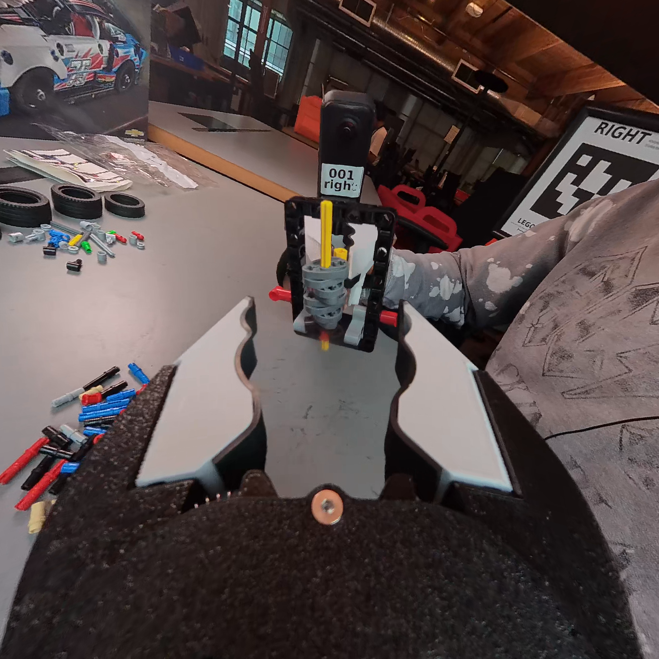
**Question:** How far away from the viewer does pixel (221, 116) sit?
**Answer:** Depth: 1.106 m.

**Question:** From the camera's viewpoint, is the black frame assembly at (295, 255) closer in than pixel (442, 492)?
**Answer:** no

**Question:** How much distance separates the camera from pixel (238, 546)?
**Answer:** About 0.047 m.

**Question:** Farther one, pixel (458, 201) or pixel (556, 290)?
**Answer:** That would be pixel (458, 201).

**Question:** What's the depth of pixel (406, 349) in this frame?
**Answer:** It's about 0.102 m away.

